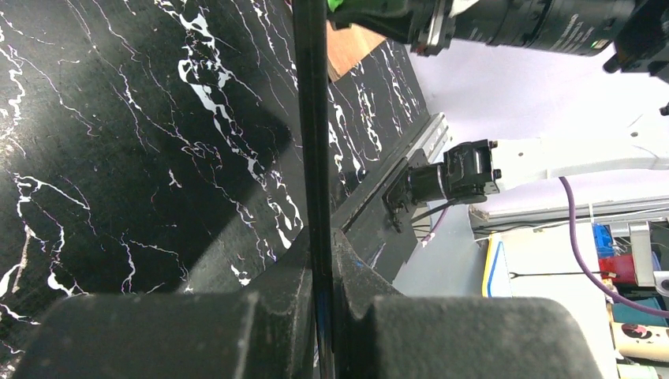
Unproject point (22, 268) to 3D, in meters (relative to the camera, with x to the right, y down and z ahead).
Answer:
(-0.172, 0.042, 0.190)

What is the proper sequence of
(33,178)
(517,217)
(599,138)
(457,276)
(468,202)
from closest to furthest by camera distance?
(33,178) < (599,138) < (468,202) < (457,276) < (517,217)

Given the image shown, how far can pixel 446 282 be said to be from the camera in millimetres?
660

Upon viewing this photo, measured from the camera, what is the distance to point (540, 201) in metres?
0.791

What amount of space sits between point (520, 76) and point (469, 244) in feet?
1.252

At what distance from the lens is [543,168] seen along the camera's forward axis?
0.448m

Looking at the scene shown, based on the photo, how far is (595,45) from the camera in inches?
8.89

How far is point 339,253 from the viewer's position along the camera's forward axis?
10.7cm

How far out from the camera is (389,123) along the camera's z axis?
586 millimetres

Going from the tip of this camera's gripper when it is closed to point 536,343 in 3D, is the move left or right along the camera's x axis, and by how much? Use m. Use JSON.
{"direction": "right", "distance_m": 0.021}

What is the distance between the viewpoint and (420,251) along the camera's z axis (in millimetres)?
592

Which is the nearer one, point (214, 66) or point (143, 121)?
point (143, 121)

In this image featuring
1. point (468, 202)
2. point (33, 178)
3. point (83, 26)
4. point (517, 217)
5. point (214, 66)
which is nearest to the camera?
point (33, 178)

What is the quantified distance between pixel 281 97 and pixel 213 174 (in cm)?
13.3

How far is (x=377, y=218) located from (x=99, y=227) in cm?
35.7

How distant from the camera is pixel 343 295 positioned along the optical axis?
7.4 cm

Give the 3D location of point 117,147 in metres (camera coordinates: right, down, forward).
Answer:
(-0.149, -0.032, 0.239)

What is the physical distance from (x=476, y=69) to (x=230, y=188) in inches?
24.63

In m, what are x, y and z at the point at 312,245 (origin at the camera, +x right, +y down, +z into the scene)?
(-0.004, 0.014, 0.089)

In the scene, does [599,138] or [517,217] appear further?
[517,217]

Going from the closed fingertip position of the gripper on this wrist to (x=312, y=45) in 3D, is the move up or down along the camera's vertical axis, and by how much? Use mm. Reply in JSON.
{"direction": "up", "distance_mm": 46}

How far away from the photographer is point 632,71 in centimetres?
23.3

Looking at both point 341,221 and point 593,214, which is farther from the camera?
point 593,214

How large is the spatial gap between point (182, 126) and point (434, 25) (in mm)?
206

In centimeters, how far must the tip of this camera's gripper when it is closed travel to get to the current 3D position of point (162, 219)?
16.2

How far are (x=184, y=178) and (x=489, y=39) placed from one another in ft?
0.829

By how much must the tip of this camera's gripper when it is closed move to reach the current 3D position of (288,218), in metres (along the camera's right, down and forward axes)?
(-0.040, 0.009, 0.210)
